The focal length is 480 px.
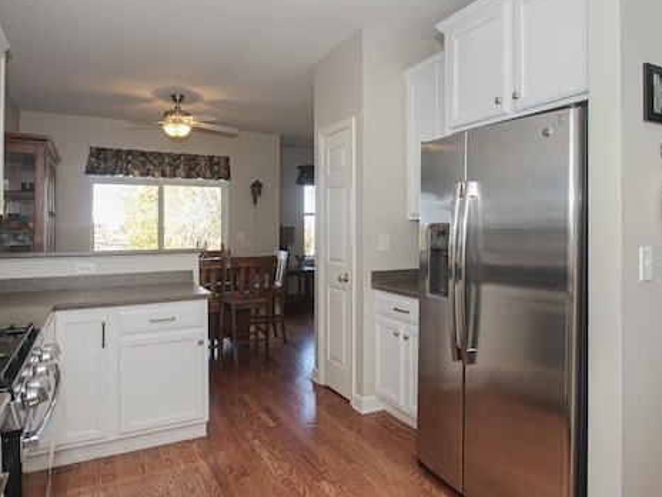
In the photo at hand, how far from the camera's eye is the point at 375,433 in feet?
9.78

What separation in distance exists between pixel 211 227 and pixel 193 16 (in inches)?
153

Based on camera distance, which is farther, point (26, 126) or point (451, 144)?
point (26, 126)

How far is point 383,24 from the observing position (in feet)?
10.8

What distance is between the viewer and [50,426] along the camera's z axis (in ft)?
5.56

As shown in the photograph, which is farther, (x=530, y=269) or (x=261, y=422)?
(x=261, y=422)

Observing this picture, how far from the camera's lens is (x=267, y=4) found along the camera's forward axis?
298 centimetres

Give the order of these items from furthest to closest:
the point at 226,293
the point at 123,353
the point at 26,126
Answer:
the point at 26,126 > the point at 226,293 > the point at 123,353

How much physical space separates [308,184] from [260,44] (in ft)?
14.9

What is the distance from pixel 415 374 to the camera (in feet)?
9.51

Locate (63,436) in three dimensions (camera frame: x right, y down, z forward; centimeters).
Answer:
(-140, 98, 251)

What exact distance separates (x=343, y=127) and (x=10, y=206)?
2995 mm

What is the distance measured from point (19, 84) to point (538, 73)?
15.6ft

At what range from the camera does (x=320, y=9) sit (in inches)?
119

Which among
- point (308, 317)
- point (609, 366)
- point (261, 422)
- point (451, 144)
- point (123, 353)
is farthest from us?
point (308, 317)

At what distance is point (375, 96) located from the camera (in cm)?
336

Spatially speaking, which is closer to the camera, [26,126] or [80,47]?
[80,47]

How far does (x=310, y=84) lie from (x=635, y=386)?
3853mm

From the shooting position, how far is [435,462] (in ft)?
7.78

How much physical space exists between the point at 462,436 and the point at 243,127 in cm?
546

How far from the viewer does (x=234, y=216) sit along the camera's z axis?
687cm

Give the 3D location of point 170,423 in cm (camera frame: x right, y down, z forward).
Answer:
(-93, 102, 279)

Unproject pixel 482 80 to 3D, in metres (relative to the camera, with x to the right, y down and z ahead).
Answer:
(0.75, -0.82, 2.33)
